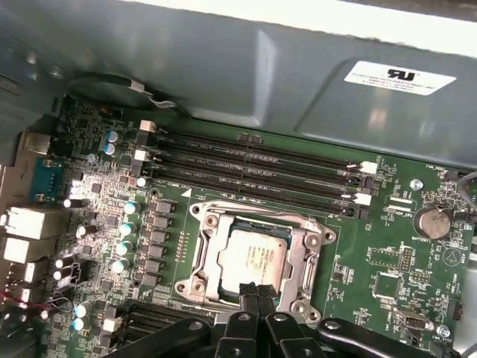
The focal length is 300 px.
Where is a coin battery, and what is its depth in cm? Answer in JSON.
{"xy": [431, 221], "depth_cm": 19.5}
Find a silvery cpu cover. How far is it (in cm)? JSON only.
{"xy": [297, 257], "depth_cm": 19.8}
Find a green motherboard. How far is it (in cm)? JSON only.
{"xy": [387, 261], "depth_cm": 20.2}
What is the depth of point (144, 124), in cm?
19.4
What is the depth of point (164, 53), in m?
0.12
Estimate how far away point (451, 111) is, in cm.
11.4
